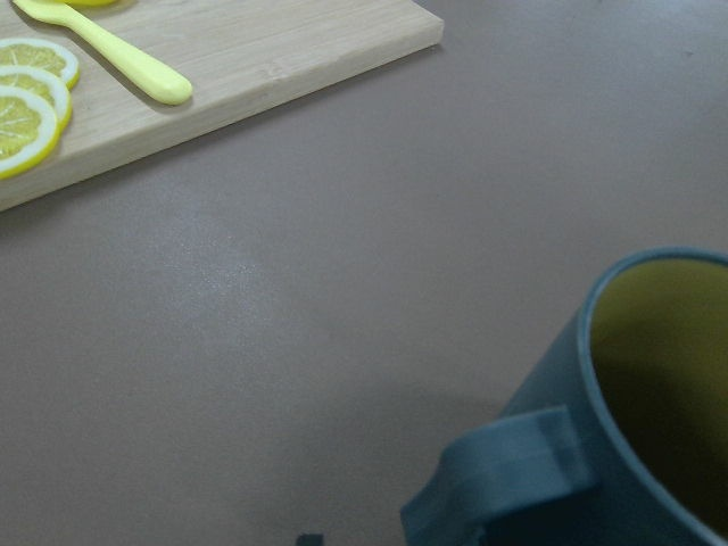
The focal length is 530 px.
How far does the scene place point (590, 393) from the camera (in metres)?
0.111

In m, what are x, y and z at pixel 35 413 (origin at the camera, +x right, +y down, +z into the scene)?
(-0.115, 0.048, 0.184)

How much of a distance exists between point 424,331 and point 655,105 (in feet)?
0.895

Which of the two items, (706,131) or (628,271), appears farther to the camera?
(706,131)

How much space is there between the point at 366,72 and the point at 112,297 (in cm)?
21.7

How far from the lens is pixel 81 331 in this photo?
20.5cm

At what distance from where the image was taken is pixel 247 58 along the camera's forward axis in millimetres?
305

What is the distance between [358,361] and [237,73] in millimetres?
182

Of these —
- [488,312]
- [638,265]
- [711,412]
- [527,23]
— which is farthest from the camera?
[527,23]

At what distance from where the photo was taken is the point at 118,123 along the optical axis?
25.5cm

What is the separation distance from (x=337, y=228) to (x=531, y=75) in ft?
0.688

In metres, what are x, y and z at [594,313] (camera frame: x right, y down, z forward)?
(0.061, 0.010, 0.140)

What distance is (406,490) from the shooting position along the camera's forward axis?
7.33 inches

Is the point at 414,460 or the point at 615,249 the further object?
the point at 615,249

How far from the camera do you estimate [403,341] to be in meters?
0.223

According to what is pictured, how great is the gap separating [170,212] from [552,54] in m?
0.306

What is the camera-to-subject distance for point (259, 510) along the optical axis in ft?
0.576

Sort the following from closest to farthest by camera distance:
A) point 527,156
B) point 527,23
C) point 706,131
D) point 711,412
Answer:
point 711,412 < point 527,156 < point 706,131 < point 527,23

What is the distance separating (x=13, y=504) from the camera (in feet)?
0.543

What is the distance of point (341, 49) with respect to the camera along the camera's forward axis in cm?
32.7

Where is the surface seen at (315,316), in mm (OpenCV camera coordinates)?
(-21, 17, 224)

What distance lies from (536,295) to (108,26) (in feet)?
0.919

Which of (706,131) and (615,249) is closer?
(615,249)
